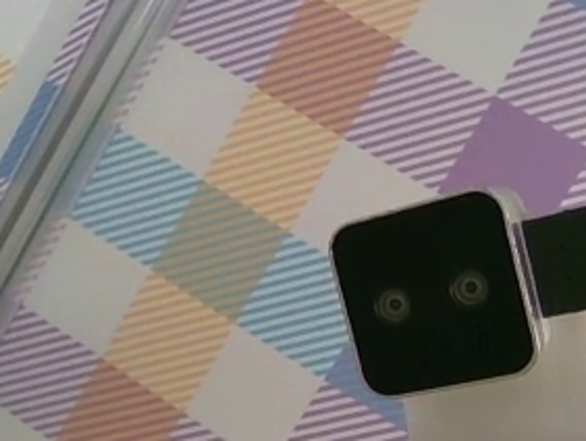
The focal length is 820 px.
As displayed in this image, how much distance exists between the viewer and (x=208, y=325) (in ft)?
2.254

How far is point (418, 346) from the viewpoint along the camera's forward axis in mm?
180

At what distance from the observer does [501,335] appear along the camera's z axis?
0.568 ft

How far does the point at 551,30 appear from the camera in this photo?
0.642m

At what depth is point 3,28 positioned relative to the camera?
2.009 feet

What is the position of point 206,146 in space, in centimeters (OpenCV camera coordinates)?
(-7.1, -6.0, 70.3)

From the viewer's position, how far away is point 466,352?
0.176 meters

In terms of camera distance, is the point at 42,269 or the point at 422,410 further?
the point at 42,269

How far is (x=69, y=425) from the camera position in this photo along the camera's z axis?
2.320 ft

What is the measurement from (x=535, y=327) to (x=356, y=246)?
0.143ft

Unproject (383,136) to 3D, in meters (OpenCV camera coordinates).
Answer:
(0.073, -0.066, 0.667)

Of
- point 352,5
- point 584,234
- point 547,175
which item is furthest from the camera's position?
point 352,5

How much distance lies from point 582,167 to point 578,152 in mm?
12

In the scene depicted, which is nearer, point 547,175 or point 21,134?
point 547,175

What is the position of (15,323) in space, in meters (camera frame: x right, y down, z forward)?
(-0.243, 0.092, 0.729)

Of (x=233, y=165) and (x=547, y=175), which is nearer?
(x=547, y=175)

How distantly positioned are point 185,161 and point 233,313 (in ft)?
0.440

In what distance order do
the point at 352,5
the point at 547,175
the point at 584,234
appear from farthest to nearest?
the point at 352,5
the point at 547,175
the point at 584,234

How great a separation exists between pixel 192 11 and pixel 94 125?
12.6 cm

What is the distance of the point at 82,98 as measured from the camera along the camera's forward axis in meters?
0.708

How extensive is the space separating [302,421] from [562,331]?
0.502m

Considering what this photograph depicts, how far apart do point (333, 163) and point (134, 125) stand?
0.177 meters

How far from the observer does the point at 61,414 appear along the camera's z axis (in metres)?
0.710
